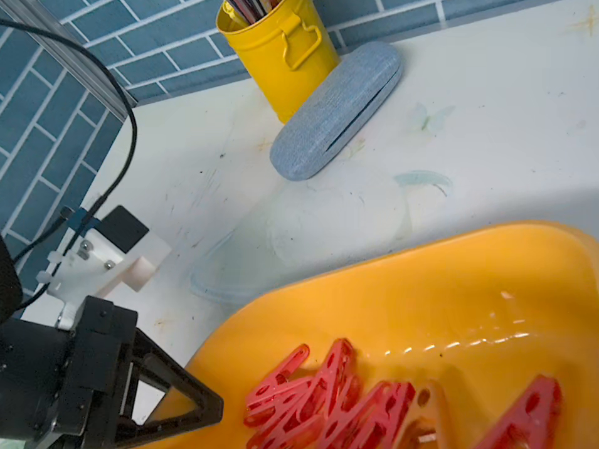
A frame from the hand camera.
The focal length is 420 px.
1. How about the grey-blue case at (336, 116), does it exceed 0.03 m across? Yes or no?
yes
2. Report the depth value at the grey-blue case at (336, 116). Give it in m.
Somewhere near 0.407 m.
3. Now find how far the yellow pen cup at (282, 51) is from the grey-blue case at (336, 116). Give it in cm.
Estimated: 7.7 cm.
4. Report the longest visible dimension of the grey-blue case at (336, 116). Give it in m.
Approximately 0.160 m.
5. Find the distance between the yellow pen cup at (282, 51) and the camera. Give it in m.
Somewhere near 0.403 m.
